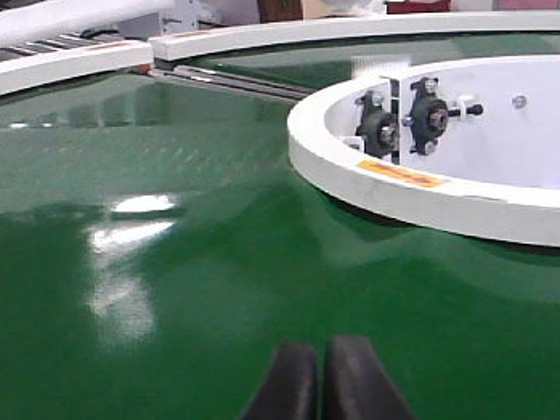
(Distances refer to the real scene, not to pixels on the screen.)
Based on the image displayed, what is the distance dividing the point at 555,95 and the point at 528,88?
0.128ft

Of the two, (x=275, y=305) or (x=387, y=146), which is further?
(x=387, y=146)

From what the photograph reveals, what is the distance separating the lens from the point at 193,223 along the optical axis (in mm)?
676

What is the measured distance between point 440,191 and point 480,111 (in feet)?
1.73

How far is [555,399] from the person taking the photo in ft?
1.36

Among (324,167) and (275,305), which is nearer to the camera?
(275,305)

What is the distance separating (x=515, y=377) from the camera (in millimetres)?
438

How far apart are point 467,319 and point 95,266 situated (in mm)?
278

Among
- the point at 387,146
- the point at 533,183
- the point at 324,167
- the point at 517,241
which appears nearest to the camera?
the point at 517,241

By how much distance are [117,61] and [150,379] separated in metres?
0.97

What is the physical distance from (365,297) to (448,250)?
0.10 m

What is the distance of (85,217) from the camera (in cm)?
70.4

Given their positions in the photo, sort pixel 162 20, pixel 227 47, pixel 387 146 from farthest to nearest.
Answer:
1. pixel 162 20
2. pixel 227 47
3. pixel 387 146

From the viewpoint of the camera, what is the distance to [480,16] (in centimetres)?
164.4

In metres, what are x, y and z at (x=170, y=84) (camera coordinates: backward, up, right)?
(-1.230, 0.194, -0.168)

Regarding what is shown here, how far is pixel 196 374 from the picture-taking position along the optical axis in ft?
1.51

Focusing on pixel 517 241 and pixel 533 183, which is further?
pixel 533 183

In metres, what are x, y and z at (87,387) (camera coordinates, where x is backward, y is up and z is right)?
(-0.454, -0.099, -0.108)

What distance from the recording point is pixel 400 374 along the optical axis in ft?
1.47

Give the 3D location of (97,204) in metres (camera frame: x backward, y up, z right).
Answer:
(-0.730, 0.005, -0.166)

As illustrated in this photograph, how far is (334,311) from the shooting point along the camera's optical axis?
519mm

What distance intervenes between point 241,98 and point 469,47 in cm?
56.4

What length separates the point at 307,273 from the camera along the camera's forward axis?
0.58 metres
